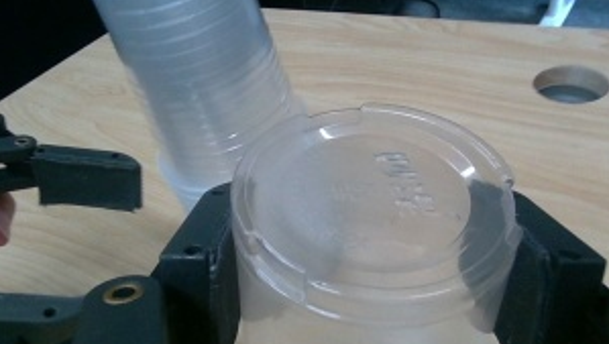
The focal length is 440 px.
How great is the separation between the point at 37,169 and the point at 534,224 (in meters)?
0.172

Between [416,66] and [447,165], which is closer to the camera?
[447,165]

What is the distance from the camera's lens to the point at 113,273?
27.8 centimetres

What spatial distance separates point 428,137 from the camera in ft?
0.323

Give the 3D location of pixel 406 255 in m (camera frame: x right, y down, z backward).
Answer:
(0.018, 0.015, -0.076)

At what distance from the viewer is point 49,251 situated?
306 mm

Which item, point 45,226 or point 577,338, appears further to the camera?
point 45,226

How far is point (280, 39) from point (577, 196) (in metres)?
0.331

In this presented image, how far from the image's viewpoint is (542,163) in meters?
0.269

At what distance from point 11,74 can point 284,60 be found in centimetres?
79.8

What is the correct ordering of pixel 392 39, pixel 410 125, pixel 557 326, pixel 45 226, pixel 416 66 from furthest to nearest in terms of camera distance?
pixel 392 39
pixel 416 66
pixel 45 226
pixel 410 125
pixel 557 326

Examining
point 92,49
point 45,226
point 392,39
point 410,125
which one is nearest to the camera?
point 410,125

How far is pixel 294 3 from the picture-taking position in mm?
1358

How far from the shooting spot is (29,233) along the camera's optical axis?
324 mm

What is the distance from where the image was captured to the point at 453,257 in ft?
0.247

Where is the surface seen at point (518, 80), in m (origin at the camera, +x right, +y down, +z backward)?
(0.164, -0.070, -0.338)

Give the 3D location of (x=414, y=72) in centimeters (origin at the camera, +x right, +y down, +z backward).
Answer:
(9.3, -8.4, -37.6)

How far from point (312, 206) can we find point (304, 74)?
0.340m

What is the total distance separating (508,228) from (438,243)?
13 millimetres

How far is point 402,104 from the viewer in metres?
0.345

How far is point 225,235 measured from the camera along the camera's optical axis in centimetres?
8.1

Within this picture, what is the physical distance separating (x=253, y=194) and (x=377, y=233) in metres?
0.025
